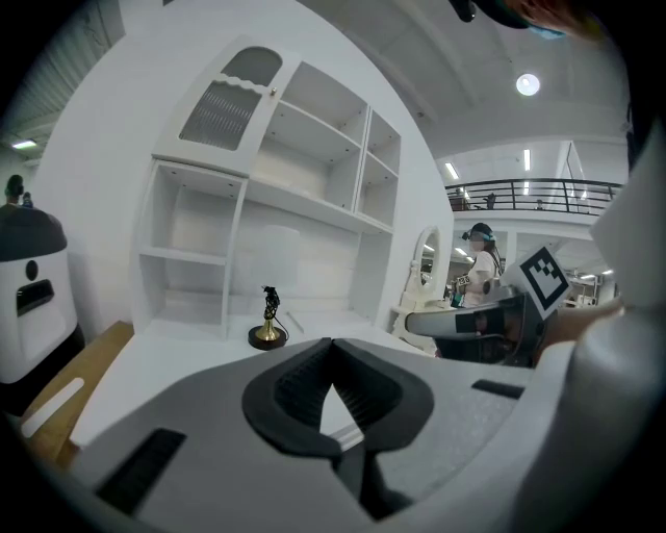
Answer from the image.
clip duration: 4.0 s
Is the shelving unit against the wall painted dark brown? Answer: No, the shelving unit is white.
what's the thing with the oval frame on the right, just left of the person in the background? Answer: A mirror
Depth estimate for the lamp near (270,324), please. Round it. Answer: around 19 inches
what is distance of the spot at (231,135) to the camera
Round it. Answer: around 13 inches
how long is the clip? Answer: 4.0 s
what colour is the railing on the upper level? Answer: Black
